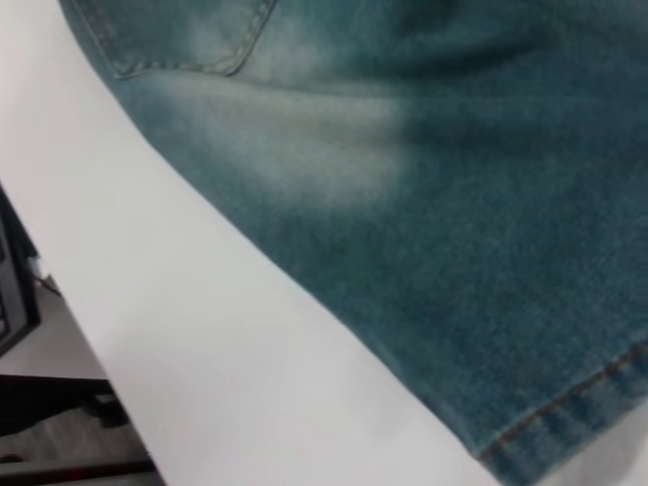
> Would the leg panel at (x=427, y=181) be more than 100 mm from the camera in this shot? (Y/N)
Y.
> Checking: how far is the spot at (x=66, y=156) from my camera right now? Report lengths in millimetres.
376 mm.
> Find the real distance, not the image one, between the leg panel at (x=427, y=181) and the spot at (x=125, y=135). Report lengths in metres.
0.187 m.
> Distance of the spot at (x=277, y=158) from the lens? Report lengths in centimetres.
28.9 cm.
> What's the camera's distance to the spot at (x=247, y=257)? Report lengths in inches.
11.5 in.
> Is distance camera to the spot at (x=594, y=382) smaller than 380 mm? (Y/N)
Y.
